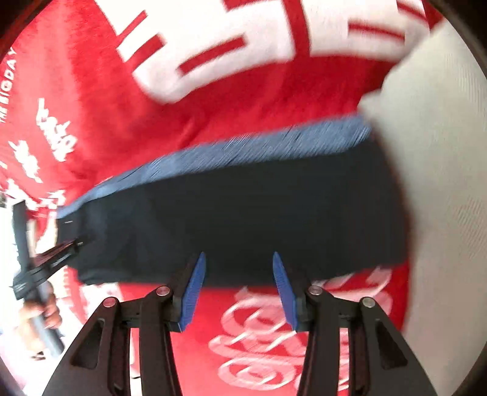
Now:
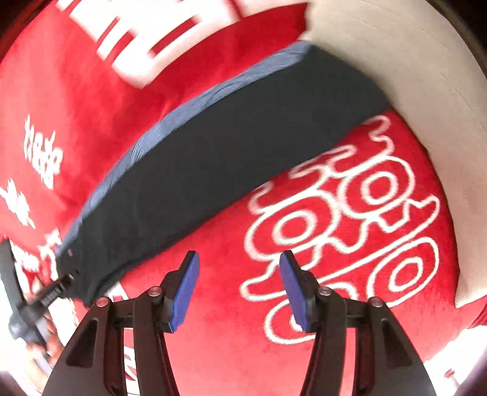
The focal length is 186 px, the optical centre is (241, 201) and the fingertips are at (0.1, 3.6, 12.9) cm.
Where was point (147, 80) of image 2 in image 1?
[171, 98]
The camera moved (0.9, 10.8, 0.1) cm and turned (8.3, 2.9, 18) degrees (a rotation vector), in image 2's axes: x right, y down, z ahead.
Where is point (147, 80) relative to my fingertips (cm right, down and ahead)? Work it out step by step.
Match in image 1: (171, 98)
Lens distortion: too large to triangulate
Depth by eye ≈ 18.3 cm
Right of the camera ≈ -12.4 cm
Down from the camera ≈ -15.9 cm
Offset = (right, down, depth) − fingertips = (-12.4, -15.9, 18.3) − (0.1, 3.6, 12.9) = (-12.5, -19.5, 5.4) cm
Between the fingers? no
